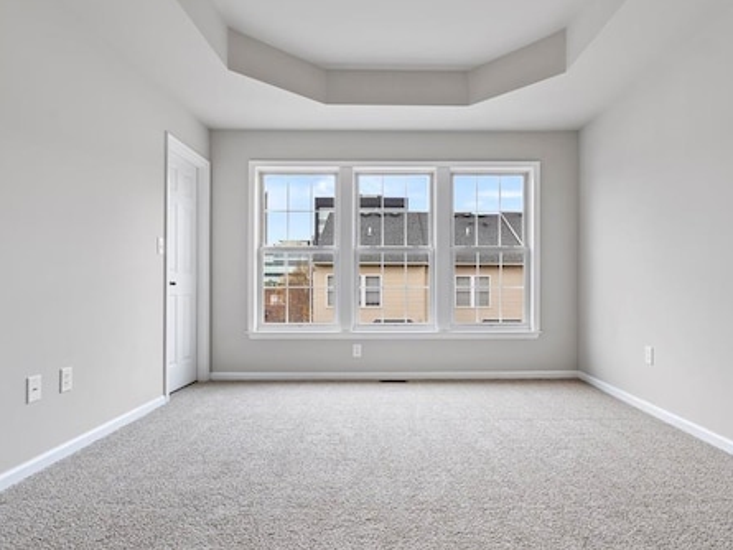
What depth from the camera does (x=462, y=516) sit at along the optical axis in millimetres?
1893

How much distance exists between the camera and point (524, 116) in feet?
14.1

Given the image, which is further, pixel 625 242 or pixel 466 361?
pixel 466 361

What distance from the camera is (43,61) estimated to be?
8.41 ft

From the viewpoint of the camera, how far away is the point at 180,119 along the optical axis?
4130 mm

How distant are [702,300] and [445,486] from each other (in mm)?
1823

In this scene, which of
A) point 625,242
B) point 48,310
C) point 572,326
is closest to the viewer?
point 48,310

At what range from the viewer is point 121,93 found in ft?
10.7

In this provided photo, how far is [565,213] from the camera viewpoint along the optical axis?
185 inches

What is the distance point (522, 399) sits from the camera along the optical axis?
383 centimetres

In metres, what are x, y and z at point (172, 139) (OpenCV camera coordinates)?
(-1.43, -1.00, 3.95)

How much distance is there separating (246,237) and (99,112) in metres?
1.87

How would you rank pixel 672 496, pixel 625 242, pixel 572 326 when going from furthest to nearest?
1. pixel 572 326
2. pixel 625 242
3. pixel 672 496

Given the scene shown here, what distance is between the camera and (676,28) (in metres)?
2.79

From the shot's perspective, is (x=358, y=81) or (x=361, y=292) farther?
(x=361, y=292)

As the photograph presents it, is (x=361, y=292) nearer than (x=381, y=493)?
No

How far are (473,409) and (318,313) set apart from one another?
6.15 feet

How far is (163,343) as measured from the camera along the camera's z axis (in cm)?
388

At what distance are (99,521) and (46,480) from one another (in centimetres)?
61

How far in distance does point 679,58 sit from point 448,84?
163 centimetres

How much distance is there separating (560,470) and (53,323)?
8.28 feet

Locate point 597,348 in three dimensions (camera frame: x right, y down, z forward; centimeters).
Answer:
(194, 62, 430)

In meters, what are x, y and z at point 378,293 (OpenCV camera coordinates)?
(0.11, 0.18, 4.88)
